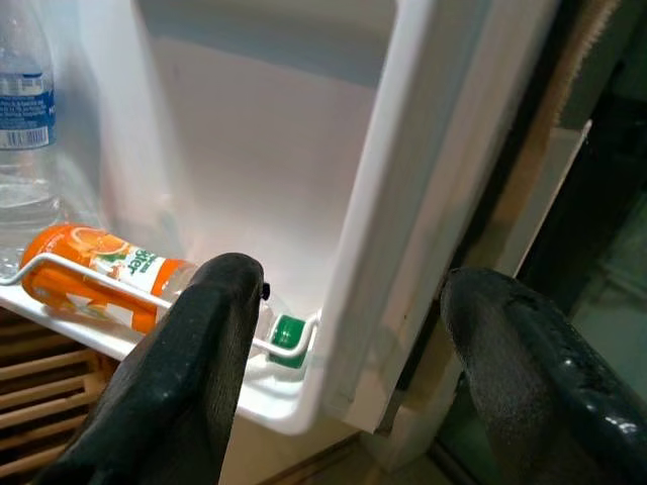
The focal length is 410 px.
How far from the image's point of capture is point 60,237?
0.783 ft

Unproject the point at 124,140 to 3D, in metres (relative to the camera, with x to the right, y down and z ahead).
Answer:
(-0.134, -0.066, 0.278)

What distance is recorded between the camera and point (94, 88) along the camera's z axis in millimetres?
270

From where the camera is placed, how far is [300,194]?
9.19 inches

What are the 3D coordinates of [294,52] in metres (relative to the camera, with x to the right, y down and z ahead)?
(-0.014, -0.096, 0.209)

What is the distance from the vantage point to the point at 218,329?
0.067 m

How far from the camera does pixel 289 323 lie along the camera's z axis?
0.234m

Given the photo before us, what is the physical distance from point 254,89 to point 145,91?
0.262 feet

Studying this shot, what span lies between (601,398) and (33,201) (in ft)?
1.042

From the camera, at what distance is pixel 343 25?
0.190 metres

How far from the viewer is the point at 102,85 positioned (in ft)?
0.875

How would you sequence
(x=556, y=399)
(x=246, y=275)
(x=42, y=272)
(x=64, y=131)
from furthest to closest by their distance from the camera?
1. (x=64, y=131)
2. (x=42, y=272)
3. (x=246, y=275)
4. (x=556, y=399)

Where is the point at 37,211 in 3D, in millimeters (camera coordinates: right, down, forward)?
(-192, -18, 274)

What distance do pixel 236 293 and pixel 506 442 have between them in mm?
57

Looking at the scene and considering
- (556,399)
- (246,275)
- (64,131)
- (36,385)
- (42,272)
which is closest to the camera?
(556,399)

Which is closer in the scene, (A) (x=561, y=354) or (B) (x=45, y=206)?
(A) (x=561, y=354)

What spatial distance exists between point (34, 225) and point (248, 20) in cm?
20.2

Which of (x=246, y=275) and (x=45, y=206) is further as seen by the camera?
(x=45, y=206)

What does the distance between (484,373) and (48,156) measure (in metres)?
0.293

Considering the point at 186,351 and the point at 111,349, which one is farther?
the point at 111,349

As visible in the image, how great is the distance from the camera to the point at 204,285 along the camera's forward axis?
0.252 feet

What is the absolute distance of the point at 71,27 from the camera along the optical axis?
0.256 metres

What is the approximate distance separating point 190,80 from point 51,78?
9.4cm
